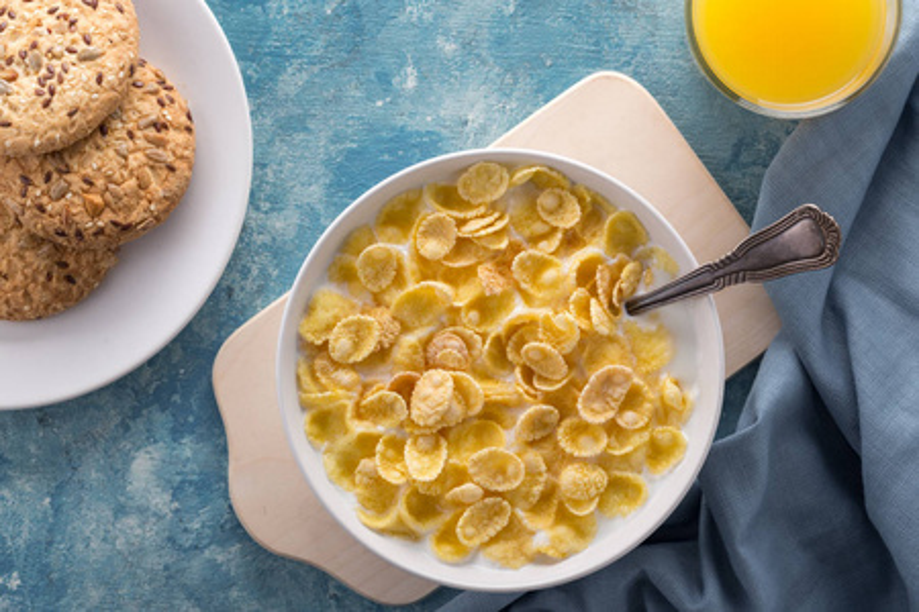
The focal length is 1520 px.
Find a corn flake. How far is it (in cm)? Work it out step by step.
Pixel: (450, 200)
Opposite edges: (423, 190), (480, 213)
Span in pixels = √((480 - 423)² + (213 - 190)²) = 61 px
True span ≈ 2.3 cm
Depth = focal length × true span / span in pixels = 1520 × 2.3 / 61 = 57.3 cm
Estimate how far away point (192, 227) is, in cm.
58.1
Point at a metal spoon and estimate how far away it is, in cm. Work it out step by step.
Pixel: (758, 258)
Opposite edges: (625, 309), (838, 227)
Span in pixels = √((838 - 625)² + (309 - 227)²) = 228 px
True span ≈ 7.8 cm
Depth = focal length × true span / span in pixels = 1520 × 7.8 / 228 = 52.0 cm
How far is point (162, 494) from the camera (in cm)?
60.9
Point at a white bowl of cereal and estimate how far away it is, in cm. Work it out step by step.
Pixel: (499, 370)
Opposite edges: (364, 194), (634, 545)
Span in pixels = √((634 - 364)² + (545 - 194)²) = 443 px
True span ≈ 16.4 cm
Depth = focal length × true span / span in pixels = 1520 × 16.4 / 443 = 56.3 cm
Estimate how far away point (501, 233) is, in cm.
56.1
